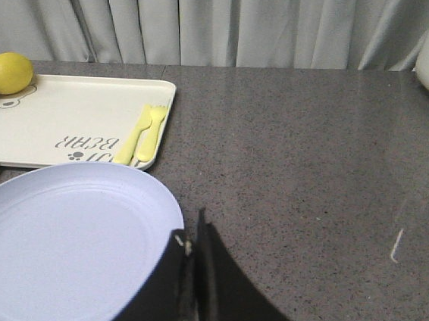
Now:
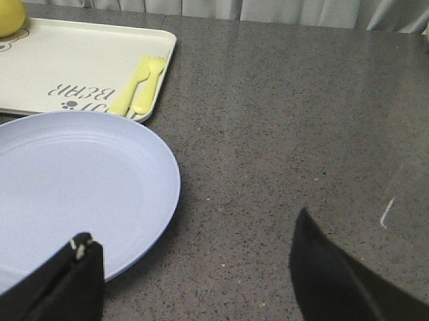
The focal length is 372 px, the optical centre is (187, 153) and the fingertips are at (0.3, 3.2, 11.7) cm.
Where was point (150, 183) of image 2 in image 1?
[155, 229]
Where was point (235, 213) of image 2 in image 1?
[239, 256]
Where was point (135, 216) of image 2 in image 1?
[141, 263]
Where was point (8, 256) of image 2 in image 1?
[18, 309]
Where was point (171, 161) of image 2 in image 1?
[175, 207]
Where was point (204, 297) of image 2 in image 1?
out of view
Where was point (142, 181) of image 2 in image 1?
[147, 227]
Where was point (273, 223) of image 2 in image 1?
[278, 265]
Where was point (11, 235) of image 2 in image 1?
[20, 288]
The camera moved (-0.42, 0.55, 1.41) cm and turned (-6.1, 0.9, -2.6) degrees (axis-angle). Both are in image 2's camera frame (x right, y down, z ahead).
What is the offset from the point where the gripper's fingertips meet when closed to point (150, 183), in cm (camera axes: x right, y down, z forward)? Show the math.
In image 1: (155, 229)
Lens distortion: small
With the camera's turn undone = (155, 229) rotated by (6.1, -0.9, 2.6) degrees = (147, 187)
Shift in y = 187 − 183 = 4 px, too small to triangulate
Estimated depth ≈ 36.9 cm
Right of the camera = (x − centre x) × depth / focal length = (150 − 187) × 36.9 / 372 = -3.7 cm
Down from the camera = (y − centre y) × depth / focal length = (183 − 153) × 36.9 / 372 = 3.0 cm
Offset = (right, down, depth) − fingertips = (-3.7, 3.0, 36.9) − (0.3, 3.2, 11.7) = (-4.0, -0.2, 25.2) cm
Would closing now pinch that exact spot? no
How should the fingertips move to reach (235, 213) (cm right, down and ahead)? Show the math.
In image 1: (239, 256)
Lens distortion: small
With the camera's turn undone = (239, 256) rotated by (6.1, -0.9, 2.6) degrees = (228, 216)
Shift in x = 228 − 235 = -7 px, too small to triangulate
Estimated depth ≈ 35.6 cm
Right of the camera = (x − centre x) × depth / focal length = (235 − 187) × 35.6 / 372 = 4.6 cm
Down from the camera = (y − centre y) × depth / focal length = (213 − 153) × 35.6 / 372 = 5.7 cm
Offset = (right, down, depth) − fingertips = (4.6, 5.7, 35.6) − (0.3, 3.2, 11.7) = (4.3, 2.5, 23.9) cm
Would closing now pinch that exact spot? no
